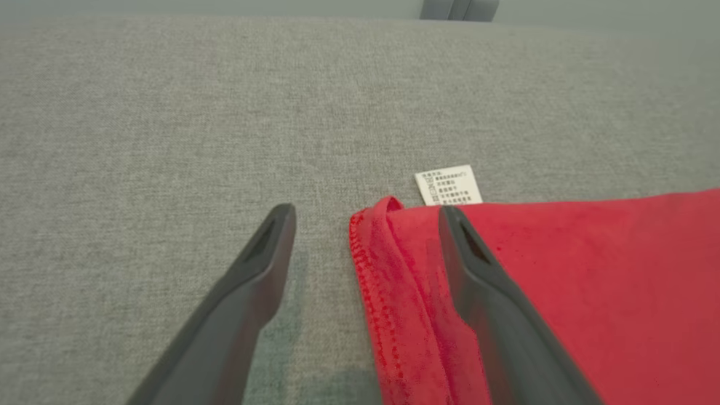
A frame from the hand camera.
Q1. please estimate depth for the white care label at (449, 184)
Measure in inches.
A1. 6.0 in

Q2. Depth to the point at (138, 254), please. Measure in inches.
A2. 5.0 in

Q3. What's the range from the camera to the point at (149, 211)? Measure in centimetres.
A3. 13.5 cm

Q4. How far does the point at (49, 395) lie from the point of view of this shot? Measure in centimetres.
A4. 10.2 cm

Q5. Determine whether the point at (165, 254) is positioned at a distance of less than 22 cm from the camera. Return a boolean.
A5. True

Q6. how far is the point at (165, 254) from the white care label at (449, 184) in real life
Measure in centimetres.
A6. 11.4 cm

